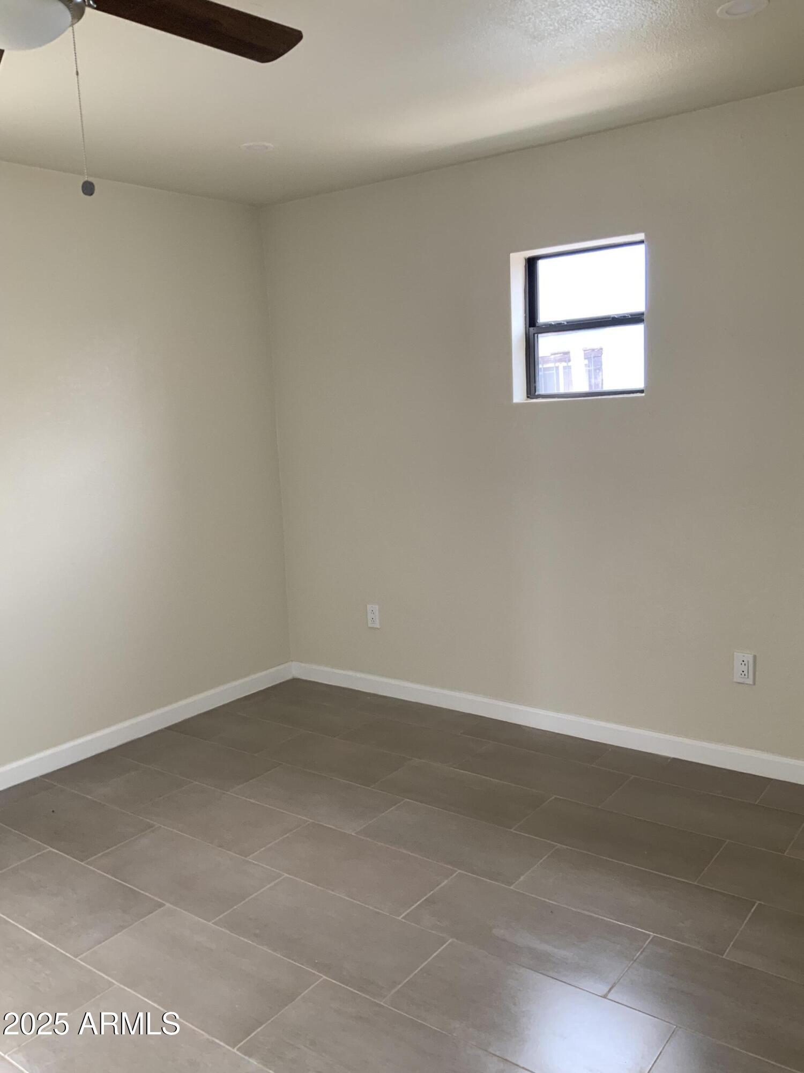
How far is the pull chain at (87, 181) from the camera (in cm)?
155.1
